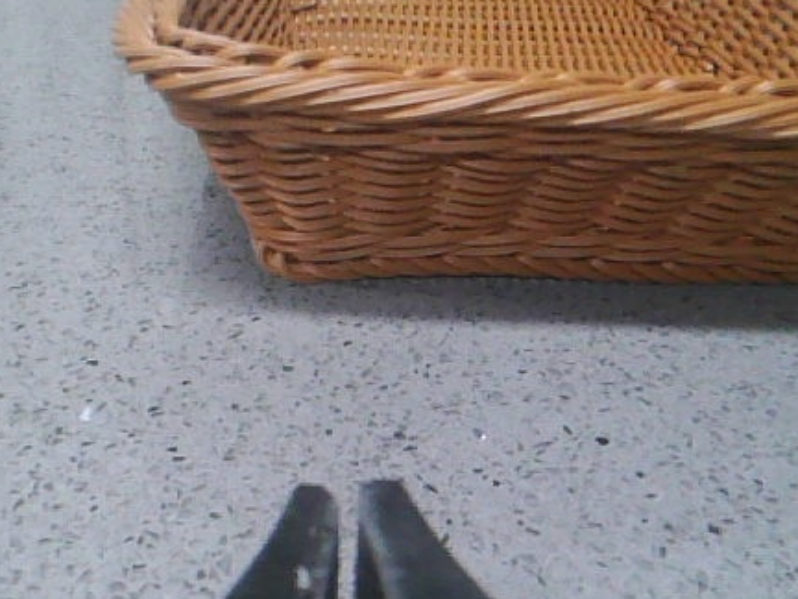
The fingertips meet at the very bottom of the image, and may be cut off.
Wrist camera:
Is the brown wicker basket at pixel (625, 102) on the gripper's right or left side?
Right, judging by the image.

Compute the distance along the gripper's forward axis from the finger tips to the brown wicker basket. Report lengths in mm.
Around 89 millimetres to go.

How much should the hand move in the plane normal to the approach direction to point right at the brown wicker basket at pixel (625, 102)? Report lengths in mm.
Move the gripper 58 millimetres right and 51 millimetres up.

